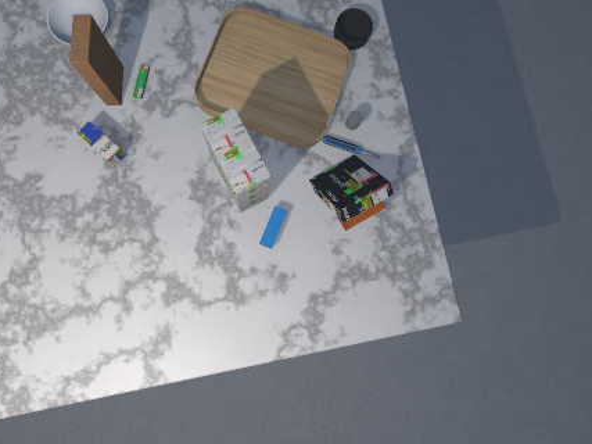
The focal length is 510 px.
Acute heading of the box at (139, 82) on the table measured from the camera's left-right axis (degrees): 79 deg
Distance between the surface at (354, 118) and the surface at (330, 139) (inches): 2.1 inches
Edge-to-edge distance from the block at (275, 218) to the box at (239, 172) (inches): 0.8 inches
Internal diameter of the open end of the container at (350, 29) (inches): 2.5 inches
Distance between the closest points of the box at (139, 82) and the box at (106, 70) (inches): 0.8 inches
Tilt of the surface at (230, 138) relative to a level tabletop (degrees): 0 deg
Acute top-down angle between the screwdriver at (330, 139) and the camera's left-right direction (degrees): 18 deg
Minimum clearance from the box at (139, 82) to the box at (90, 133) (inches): 3.3 inches
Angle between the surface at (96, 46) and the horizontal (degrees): 90 deg
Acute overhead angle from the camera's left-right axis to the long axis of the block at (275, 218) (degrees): 68 deg
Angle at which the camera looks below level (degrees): 82 deg
